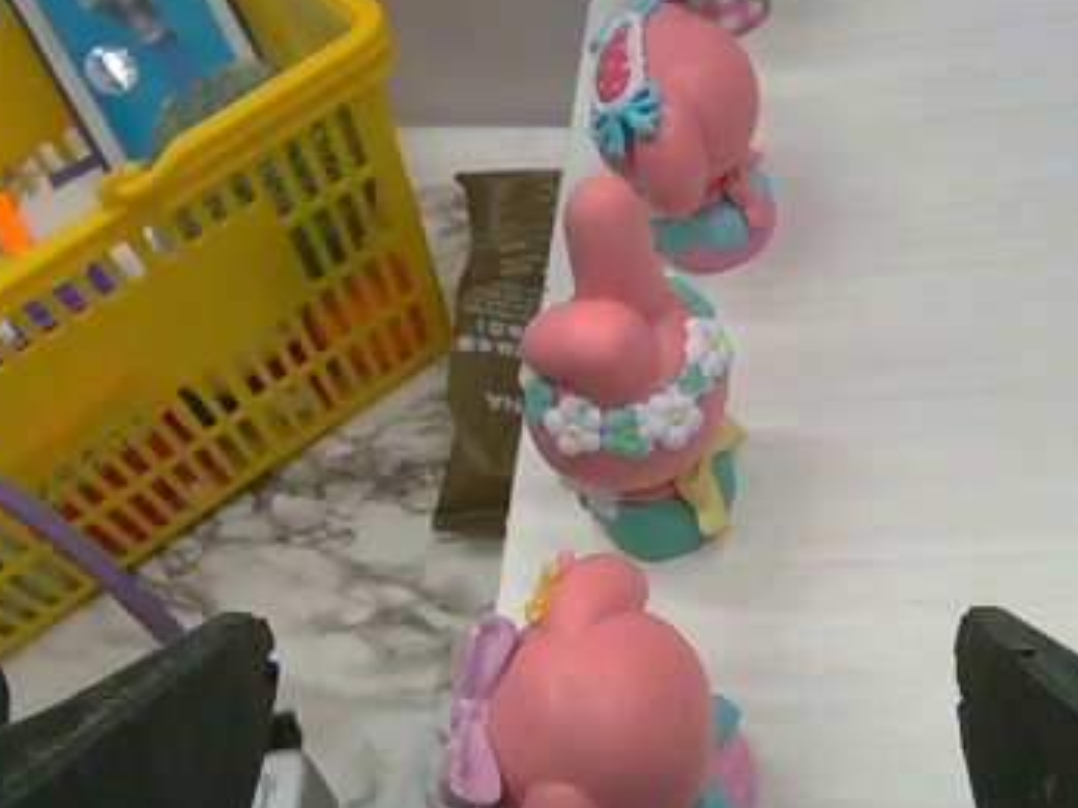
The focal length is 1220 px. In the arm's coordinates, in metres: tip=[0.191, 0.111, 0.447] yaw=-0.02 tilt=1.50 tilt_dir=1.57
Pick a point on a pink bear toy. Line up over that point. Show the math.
Pink bear toy: pixel (604, 762)
Where the gripper would land: (680, 789)
Offset right in the picture ≈ -0.009 m
Offset up in the picture ≈ 0.001 m
Picture right, in the arm's axes = (cos(yaw), sin(yaw)) = (cos(-0.02), sin(-0.02)) = (1.000, -0.020)
Picture up, in the arm's axes = (-sin(yaw), cos(yaw)) = (0.020, 1.000)
Move = offset right × picture right + offset up × picture up = -0.009 × (1.000, -0.020) + 0.001 × (0.020, 1.000) = (-0.009, 0.001) m
New position = tip + move = (0.191, 0.111) + (-0.009, 0.001) = (0.182, 0.112) m
Length of the move = √((-0.009)² + 0.001²) = 0.009 m
Lined up before the move (within 0.02 m)? 0.009 < 0.02, so yes
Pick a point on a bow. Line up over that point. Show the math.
Bow: pixel (473, 784)
Where the gripper would land: (680, 789)
Offset right in the picture ≈ -0.029 m
Offset up in the picture ≈ -0.001 m
Picture right, in the arm's axes = (cos(yaw), sin(yaw)) = (cos(-0.02), sin(-0.02)) = (1.000, -0.020)
Picture up, in the arm's axes = (-sin(yaw), cos(yaw)) = (0.020, 1.000)
Move = offset right × picture right + offset up × picture up = -0.029 × (1.000, -0.020) + (-0.001) × (0.020, 1.000) = (-0.029, 0.000) m
New position = tip + move = (0.191, 0.111) + (-0.029, 0.000) = (0.162, 0.111) m
Length of the move = √((-0.029)² + 0.000²) = 0.029 m
Lined up before the move (within 0.02 m)? 0.029 ≥ 0.02, so no
